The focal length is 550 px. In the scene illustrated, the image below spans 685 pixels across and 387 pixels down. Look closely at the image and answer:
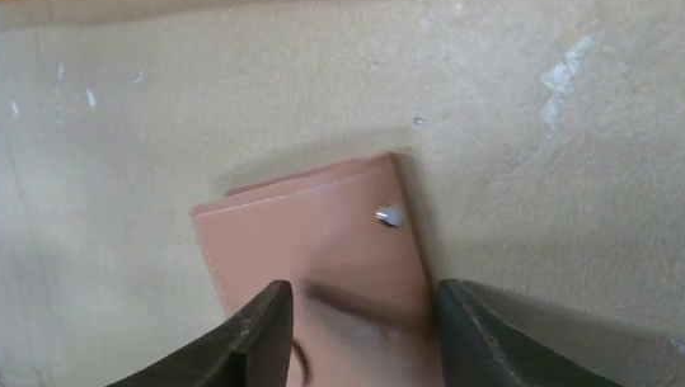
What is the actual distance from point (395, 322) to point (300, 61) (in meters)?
0.078

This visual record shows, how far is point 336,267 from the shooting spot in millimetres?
158

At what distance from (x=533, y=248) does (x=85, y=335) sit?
0.266 meters

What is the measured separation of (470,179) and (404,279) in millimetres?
33

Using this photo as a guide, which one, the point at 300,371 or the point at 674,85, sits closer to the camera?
the point at 674,85

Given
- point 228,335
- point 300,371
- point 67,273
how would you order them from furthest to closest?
point 67,273 > point 300,371 > point 228,335

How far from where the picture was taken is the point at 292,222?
165 millimetres

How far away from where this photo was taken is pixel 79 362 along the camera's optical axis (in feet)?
1.070

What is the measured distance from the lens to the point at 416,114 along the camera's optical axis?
14.1 cm

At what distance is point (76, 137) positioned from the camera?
9.77 inches

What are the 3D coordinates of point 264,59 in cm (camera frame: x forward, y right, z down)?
(16.7, -2.3, -3.9)

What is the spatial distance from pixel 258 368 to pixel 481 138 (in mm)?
73

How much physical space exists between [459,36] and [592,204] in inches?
1.92

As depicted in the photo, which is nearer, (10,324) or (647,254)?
(647,254)

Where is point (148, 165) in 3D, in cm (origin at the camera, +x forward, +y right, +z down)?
(22.0, -7.5, -1.1)

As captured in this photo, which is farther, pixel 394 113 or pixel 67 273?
pixel 67 273

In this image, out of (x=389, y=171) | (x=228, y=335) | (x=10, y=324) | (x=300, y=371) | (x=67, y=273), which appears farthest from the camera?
(x=10, y=324)

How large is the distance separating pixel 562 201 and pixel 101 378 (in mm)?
287

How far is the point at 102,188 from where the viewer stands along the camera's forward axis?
24.7 cm

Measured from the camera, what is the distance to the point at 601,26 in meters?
0.109

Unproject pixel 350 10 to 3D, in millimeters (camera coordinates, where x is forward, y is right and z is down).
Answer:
(144, 2, -46)

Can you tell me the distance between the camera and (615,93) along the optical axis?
11.1 cm

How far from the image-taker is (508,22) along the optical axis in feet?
0.395
